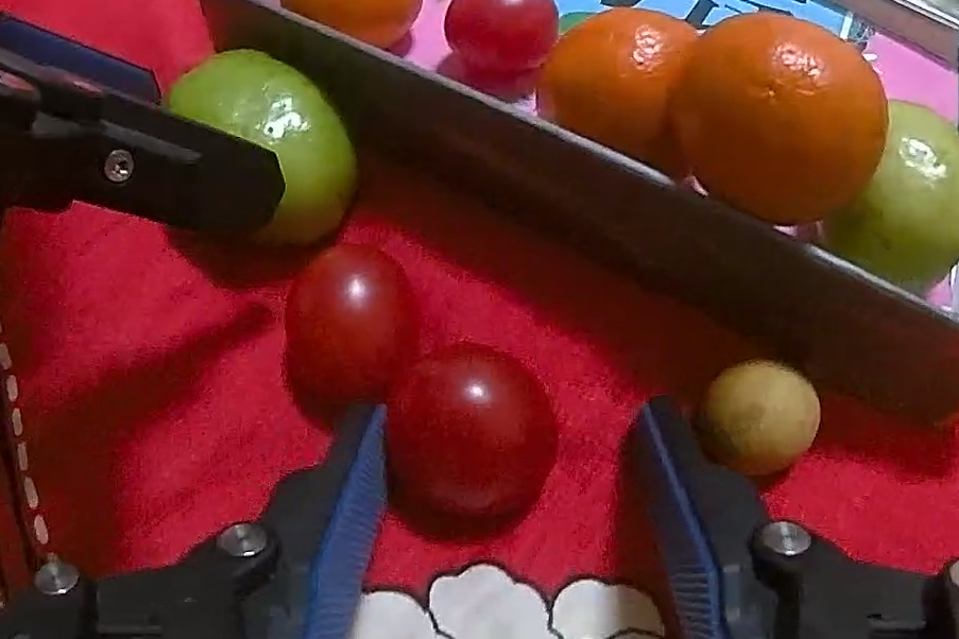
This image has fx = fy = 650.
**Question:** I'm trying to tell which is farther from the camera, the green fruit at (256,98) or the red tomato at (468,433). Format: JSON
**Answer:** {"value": "green fruit"}

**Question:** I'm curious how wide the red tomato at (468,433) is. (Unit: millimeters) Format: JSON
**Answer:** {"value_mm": 30}

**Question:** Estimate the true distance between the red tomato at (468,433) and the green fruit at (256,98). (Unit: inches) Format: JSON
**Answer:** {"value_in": 3.4}

